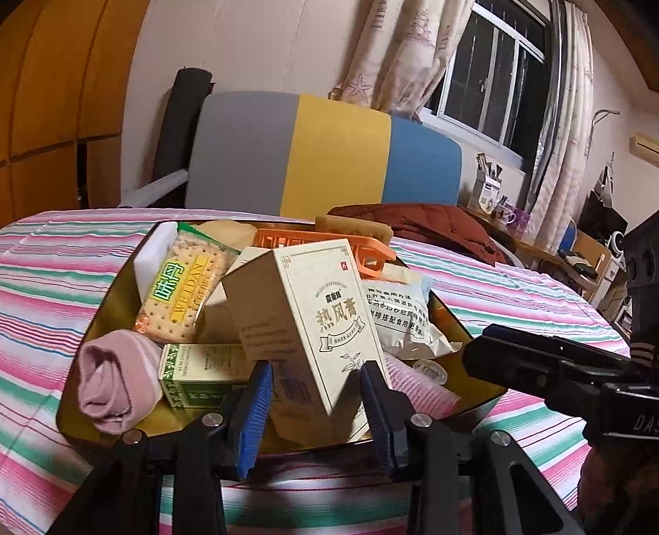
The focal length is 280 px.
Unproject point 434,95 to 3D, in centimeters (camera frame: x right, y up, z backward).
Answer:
(60.0, 98.9, -126.3)

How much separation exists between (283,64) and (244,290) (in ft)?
4.335

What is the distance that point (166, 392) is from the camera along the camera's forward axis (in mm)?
130

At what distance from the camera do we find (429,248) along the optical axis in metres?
0.555

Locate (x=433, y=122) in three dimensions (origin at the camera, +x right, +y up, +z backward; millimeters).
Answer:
(577, 814, -1304)

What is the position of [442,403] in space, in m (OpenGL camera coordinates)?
(0.070, -0.081, -0.143)

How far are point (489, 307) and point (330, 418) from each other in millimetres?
377

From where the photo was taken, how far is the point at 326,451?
103mm

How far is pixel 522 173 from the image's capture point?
1.446m

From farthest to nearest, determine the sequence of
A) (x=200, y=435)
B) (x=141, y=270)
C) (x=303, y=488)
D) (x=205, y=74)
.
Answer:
(x=205, y=74) > (x=141, y=270) > (x=303, y=488) > (x=200, y=435)

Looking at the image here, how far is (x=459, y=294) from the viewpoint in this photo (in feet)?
1.281

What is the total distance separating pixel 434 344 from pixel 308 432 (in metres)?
0.111

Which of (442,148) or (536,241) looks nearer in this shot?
(442,148)

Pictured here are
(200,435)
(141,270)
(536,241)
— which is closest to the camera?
(200,435)

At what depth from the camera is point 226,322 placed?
16.1cm

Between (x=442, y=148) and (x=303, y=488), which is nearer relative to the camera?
(x=303, y=488)

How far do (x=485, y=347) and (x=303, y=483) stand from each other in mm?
120

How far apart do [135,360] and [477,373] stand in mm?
177

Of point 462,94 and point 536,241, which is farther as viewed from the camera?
point 536,241

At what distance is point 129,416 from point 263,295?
0.330 ft

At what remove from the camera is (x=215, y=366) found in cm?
14.2

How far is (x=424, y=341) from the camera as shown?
6.85 inches

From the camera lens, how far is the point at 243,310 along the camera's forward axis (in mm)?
122
